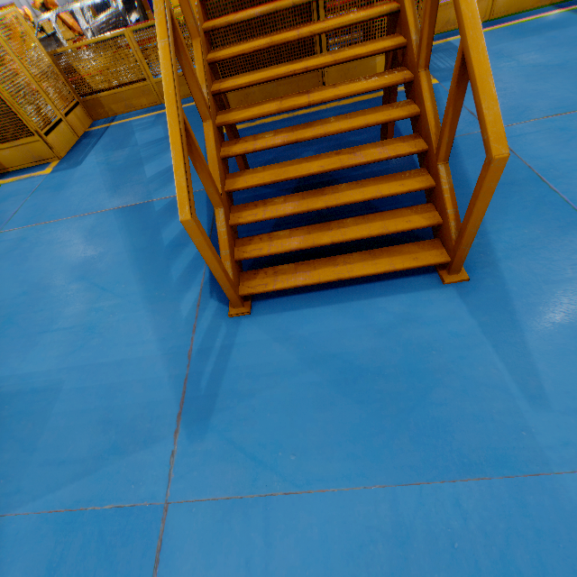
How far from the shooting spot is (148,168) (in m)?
5.40

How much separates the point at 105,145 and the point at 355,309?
697cm

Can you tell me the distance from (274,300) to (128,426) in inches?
66.8

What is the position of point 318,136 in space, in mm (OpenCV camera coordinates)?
(302, -1521, 2889)

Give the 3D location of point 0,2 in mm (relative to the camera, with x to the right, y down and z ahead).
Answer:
(-24758, -24603, 24797)

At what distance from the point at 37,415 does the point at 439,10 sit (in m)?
10.0

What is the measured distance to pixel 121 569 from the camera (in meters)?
1.90

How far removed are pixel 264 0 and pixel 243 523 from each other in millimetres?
6995

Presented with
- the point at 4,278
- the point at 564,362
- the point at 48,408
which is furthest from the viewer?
the point at 4,278

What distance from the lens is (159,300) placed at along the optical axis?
3.29 m

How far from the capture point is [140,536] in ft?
6.51

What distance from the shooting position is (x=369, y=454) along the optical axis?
2.02 m

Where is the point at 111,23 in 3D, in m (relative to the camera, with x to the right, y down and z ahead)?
(-5.92, -8.84, 9.63)

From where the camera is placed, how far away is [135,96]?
7.38 m

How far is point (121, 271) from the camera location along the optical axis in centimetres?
373

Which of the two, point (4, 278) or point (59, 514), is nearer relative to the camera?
point (59, 514)

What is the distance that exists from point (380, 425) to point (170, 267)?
9.51 ft

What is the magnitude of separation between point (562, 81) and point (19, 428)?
825cm

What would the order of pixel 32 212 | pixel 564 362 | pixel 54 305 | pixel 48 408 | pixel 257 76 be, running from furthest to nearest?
pixel 32 212 > pixel 54 305 > pixel 257 76 > pixel 48 408 > pixel 564 362

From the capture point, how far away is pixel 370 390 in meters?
2.27

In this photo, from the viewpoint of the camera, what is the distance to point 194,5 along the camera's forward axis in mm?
3016

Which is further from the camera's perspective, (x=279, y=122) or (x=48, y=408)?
(x=279, y=122)
